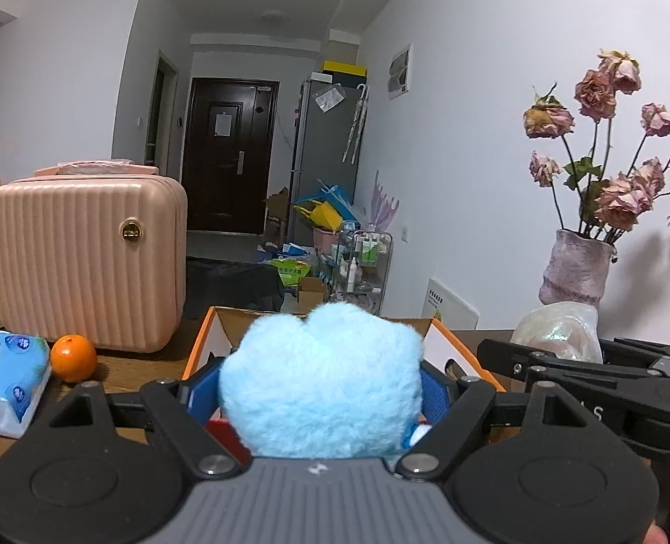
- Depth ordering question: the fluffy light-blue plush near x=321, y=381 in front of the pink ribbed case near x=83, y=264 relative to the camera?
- yes
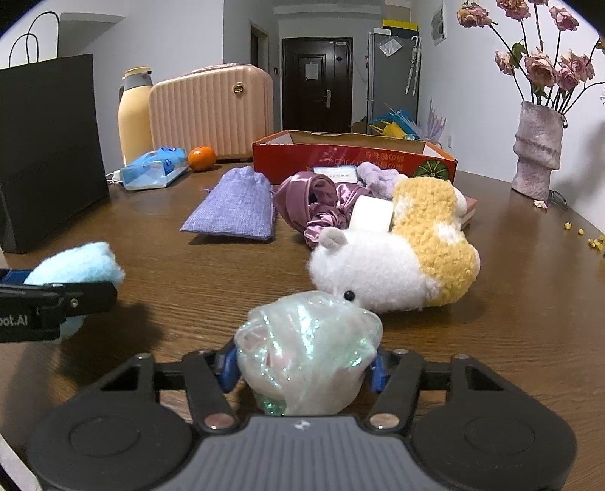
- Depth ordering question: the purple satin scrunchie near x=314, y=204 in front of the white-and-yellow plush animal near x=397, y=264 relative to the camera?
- no
